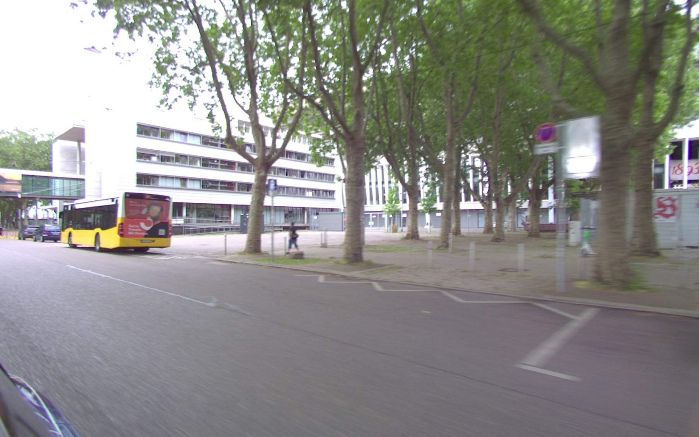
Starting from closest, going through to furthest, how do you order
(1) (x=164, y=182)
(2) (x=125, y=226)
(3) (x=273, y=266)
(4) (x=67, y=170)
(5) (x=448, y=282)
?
(5) (x=448, y=282)
(3) (x=273, y=266)
(2) (x=125, y=226)
(1) (x=164, y=182)
(4) (x=67, y=170)

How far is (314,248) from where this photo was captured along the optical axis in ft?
79.4

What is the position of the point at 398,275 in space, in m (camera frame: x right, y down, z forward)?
(1.51, 1.69, 11.80)

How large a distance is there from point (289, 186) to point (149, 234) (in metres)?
44.4

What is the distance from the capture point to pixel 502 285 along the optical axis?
972cm

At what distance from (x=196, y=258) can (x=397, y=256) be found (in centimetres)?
996

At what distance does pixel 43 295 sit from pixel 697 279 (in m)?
15.4

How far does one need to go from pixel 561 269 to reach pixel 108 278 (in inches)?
537

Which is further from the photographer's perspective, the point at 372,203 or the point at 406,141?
the point at 372,203

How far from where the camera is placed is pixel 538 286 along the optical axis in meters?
8.93

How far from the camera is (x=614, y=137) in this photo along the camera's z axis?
8187 mm

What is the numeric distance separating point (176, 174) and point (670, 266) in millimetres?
49957

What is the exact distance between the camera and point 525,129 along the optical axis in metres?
29.9

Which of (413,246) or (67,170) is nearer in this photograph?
(413,246)

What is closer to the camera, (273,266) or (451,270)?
(451,270)

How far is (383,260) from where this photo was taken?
1609 centimetres

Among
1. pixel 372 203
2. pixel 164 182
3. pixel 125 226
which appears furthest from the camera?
pixel 372 203

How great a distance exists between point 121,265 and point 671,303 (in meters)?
16.6

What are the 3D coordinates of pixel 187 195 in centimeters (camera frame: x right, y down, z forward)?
(-2124, -295, 5052)

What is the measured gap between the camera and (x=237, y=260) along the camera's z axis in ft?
53.7

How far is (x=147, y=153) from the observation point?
46776 mm

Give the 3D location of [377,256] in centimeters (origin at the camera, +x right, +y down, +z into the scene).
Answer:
(132, 172, 1772)

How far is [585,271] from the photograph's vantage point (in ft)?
38.2
